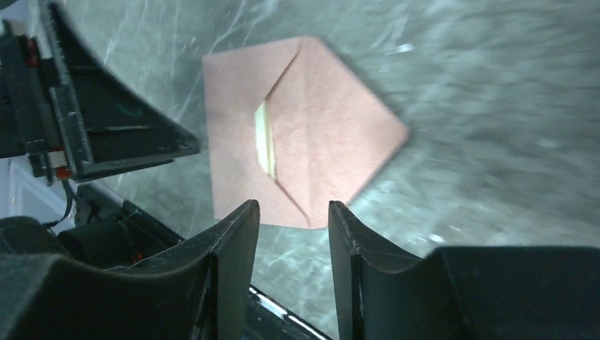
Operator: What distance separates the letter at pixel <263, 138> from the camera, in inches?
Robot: 11.2 inches
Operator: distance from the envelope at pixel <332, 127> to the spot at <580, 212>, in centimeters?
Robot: 17.4 centimeters
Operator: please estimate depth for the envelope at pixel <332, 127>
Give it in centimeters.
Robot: 25.3 centimeters
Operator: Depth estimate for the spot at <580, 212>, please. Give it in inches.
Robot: 7.5 inches
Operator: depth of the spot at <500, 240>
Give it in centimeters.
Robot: 21.2 centimeters
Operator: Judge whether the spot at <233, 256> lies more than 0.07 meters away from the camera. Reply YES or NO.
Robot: YES
